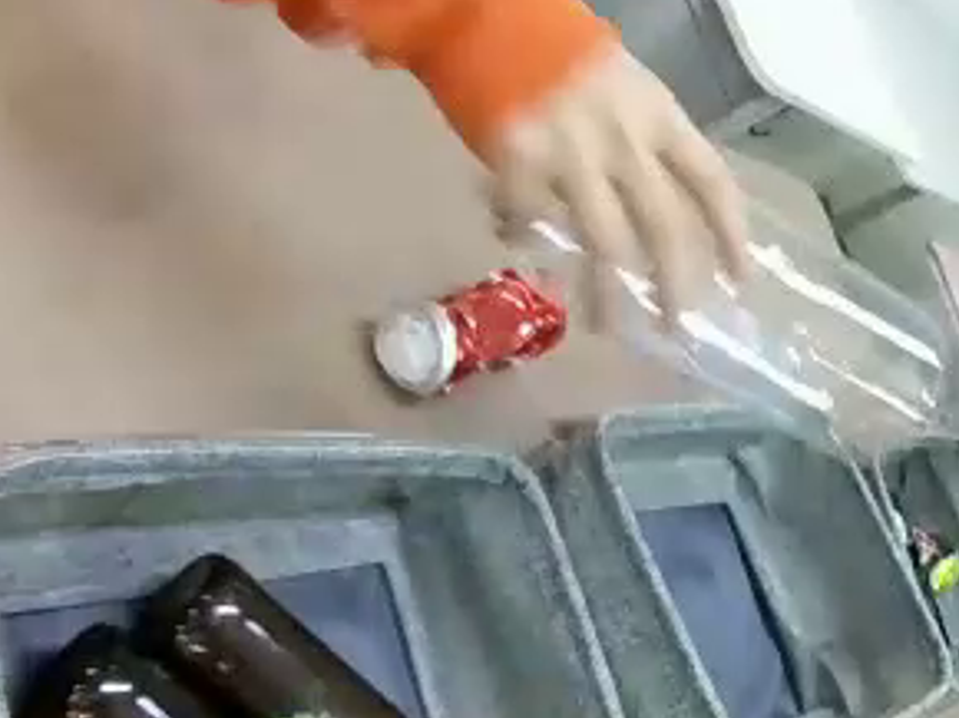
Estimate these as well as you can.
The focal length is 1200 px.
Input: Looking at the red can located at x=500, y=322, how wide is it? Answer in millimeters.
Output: 44 mm
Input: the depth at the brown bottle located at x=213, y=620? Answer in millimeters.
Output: 411 mm
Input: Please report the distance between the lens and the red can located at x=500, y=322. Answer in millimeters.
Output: 649 mm
